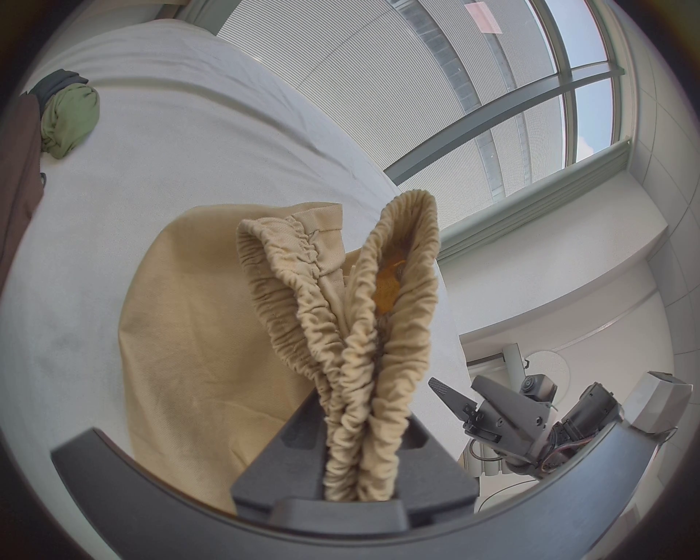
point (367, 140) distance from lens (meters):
1.027
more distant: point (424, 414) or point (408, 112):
point (408, 112)
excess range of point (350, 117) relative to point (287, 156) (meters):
0.549
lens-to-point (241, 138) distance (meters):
0.259
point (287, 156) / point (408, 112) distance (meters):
1.037
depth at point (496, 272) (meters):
1.498
